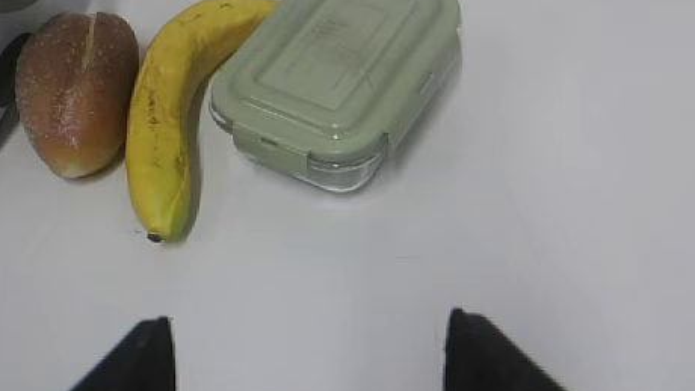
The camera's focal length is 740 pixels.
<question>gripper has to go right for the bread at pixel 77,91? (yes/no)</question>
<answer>No.</answer>
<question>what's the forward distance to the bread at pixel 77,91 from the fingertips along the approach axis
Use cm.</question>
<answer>30.5</answer>
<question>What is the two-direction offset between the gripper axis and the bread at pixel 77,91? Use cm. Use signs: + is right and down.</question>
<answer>(-12.1, 3.5)</answer>
